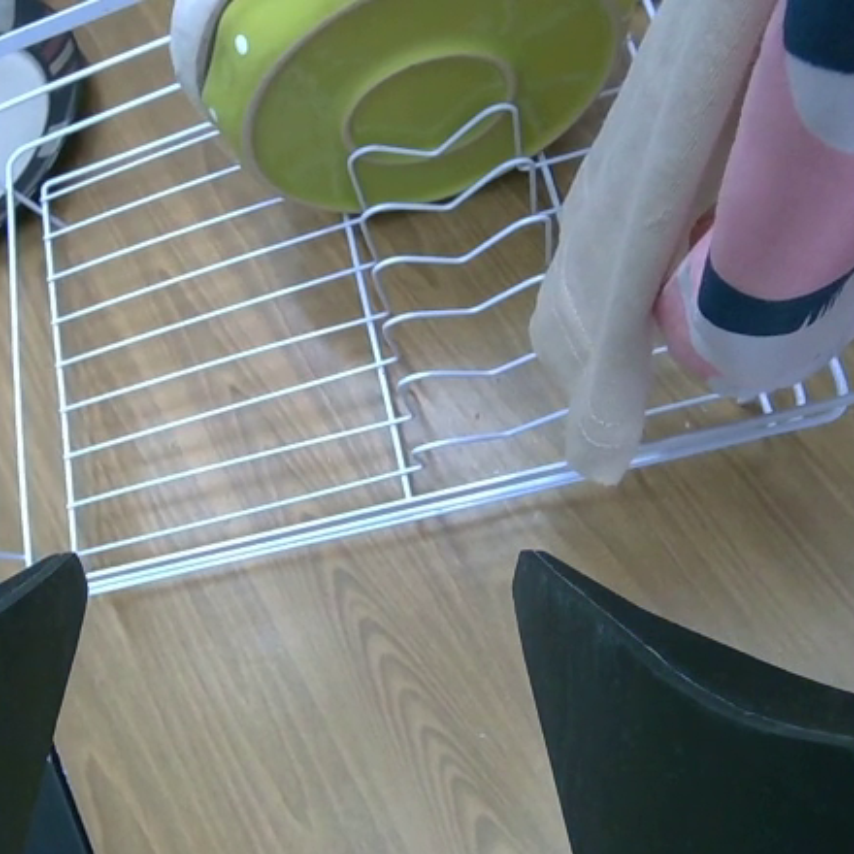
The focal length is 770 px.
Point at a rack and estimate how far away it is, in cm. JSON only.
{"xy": [253, 373], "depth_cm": 44.3}
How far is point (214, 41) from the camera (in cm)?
30.8
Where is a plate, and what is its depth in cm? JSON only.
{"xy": [313, 78], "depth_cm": 30.4}
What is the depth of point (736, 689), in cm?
7.9
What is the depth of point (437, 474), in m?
0.40
